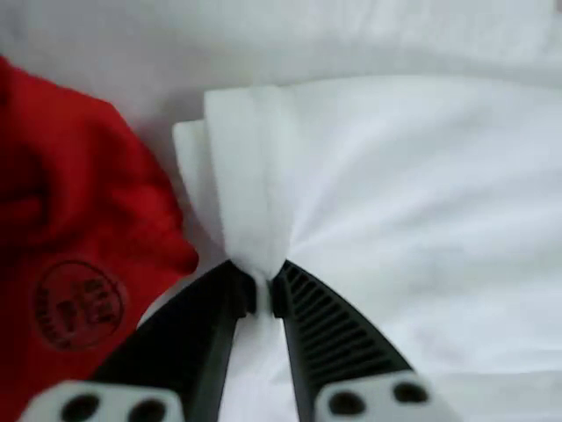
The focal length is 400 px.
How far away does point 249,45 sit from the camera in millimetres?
101

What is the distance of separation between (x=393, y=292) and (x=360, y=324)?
6.1 centimetres

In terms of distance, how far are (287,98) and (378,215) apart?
0.06 meters

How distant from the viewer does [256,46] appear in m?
0.10

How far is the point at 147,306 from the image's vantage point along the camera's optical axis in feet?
0.41

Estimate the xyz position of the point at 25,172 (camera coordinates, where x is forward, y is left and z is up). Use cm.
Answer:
(9.6, 6.1, 0.9)

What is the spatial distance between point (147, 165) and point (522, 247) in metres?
0.15

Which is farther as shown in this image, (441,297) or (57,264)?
(441,297)

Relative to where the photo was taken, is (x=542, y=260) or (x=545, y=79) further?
(x=542, y=260)

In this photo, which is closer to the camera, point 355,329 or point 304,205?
point 355,329

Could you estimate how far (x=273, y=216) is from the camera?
140 millimetres

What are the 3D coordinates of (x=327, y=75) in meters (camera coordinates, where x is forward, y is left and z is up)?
(0.113, -0.013, 0.039)

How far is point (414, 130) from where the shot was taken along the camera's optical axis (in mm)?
133

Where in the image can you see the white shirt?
(395, 212)

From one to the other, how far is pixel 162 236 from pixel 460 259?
118 mm

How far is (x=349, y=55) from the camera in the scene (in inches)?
4.15

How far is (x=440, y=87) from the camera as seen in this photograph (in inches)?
5.00

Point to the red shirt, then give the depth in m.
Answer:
[71,238], 0.110 m

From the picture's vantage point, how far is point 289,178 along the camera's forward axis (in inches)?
5.31
